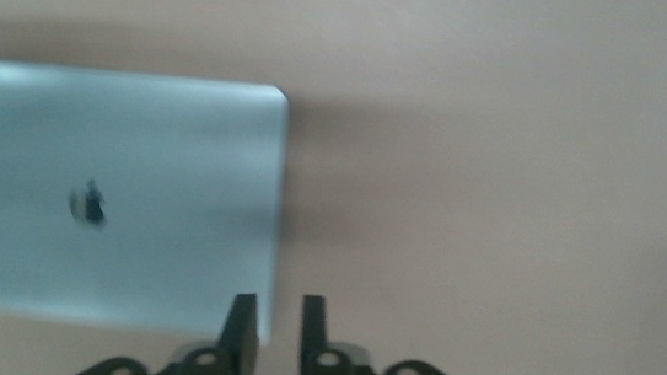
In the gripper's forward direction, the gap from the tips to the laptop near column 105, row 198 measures 21.2 cm.
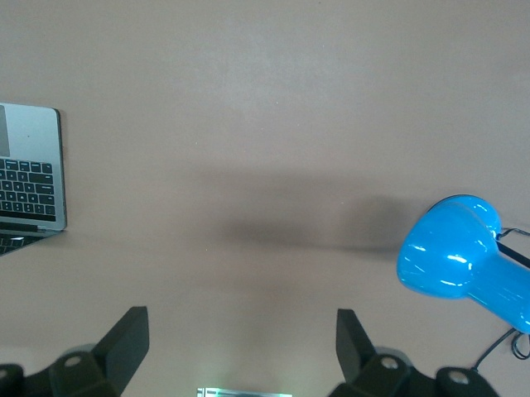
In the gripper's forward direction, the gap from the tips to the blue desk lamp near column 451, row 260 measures 15.7 cm.
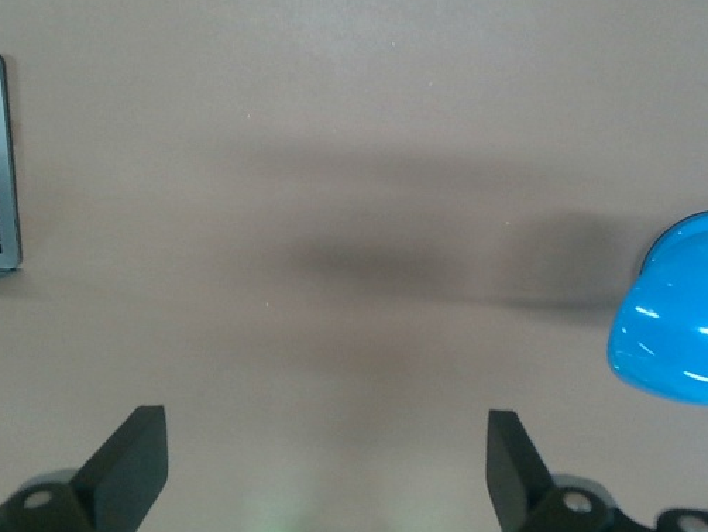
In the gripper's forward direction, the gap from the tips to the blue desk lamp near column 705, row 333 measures 13.9 cm.
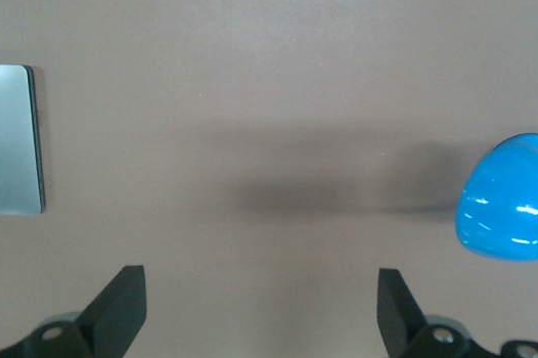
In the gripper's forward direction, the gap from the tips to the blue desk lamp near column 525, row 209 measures 15.9 cm.
